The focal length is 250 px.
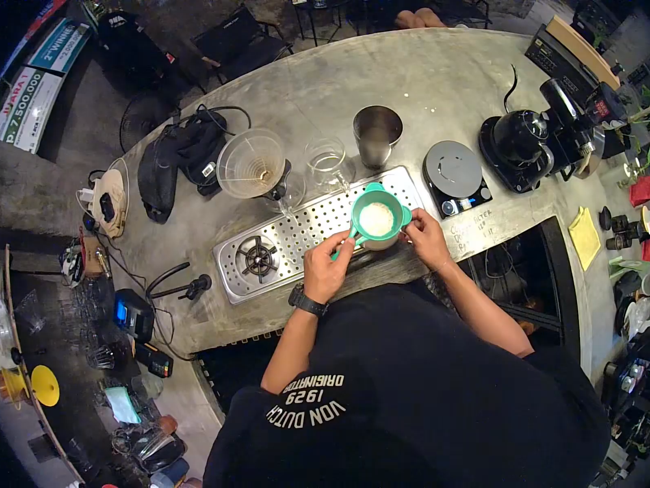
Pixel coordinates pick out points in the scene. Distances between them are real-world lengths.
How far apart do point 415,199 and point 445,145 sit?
163 mm

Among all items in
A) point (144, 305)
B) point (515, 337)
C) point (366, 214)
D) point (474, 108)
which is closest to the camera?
point (515, 337)

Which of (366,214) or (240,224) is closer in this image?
(366,214)

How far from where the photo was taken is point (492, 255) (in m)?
1.223

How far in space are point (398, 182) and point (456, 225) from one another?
0.565 ft

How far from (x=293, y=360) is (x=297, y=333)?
0.155ft

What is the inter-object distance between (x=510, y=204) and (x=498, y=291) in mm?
1061

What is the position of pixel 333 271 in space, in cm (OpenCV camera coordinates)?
(1.2, 4.3, 38.1)

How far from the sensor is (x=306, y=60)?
61.8cm

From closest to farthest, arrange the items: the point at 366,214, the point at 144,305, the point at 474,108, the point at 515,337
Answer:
the point at 515,337 → the point at 366,214 → the point at 474,108 → the point at 144,305

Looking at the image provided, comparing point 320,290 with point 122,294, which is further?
point 122,294

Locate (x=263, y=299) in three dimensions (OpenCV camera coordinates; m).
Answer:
(-0.149, 0.132, 0.581)

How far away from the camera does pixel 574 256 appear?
0.464 meters

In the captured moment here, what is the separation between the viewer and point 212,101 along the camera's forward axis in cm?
65.6

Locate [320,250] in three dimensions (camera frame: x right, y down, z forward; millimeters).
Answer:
(-7, 11, 393)

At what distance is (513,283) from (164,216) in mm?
1763

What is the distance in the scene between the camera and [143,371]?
617mm

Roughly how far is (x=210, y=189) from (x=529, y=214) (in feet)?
2.752

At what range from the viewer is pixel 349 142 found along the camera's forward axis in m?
0.578

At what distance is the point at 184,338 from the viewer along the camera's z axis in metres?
0.614

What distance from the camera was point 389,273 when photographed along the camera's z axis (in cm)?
54.7

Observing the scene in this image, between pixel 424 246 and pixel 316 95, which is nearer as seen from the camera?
pixel 424 246

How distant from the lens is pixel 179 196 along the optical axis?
649 mm
